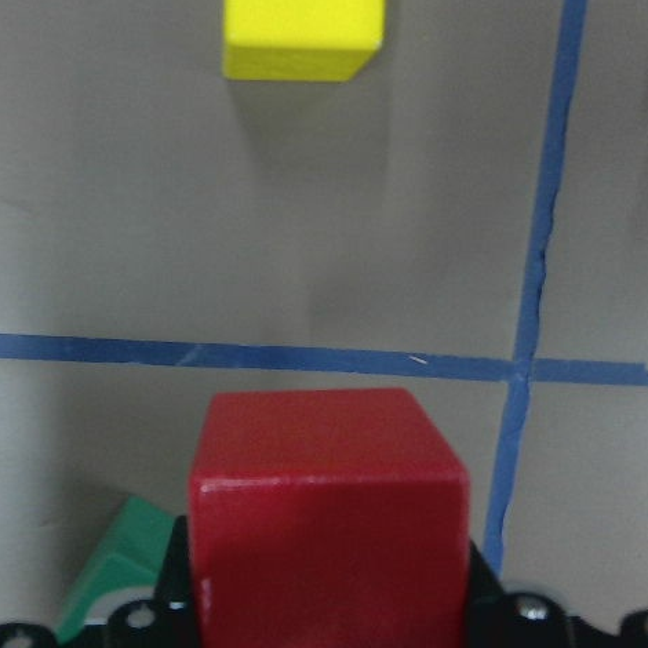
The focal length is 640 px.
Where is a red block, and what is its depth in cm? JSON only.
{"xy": [330, 495], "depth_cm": 11.3}
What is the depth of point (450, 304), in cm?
24.3
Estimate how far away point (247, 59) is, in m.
0.204
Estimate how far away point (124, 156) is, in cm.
22.5
